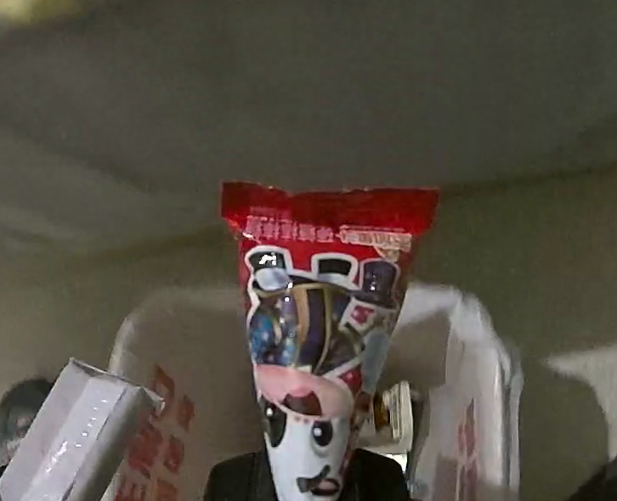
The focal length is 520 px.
[request] What's the camera's distance to the spot at (14, 298) (mm)? A rough figure will do. Leave out the unit.
[reply] 603
[request] In terms of distance to the camera, which is greater: the spot at (133, 72) or the red snack wrapper @ (318, 357)?
[reply] spot at (133, 72)
[request] Estimate how far from the lens the spot at (362, 92) is. Measure in mm. A rough figure will do. Leave out the unit.
[reply] 223
[request] What's the distance between the spot at (448, 483) and the red snack wrapper @ (318, 357) (mm)? A rough figure will do. Leave out the unit.
[reply] 336
[request] What distance is the spot at (213, 126) from the camera at (mm)? A rough figure will do. Leave out the unit.
[reply] 232
[request] camera-to-spot at (448, 483) minus camera-to-spot at (299, 156) (mm)? A rough figure will do. Leave out the unit.
[reply] 86
[request] How far does the spot at (47, 169) lie from the point of view of this shot (mm)? A rough figure will do. Leave out the unit.
[reply] 239
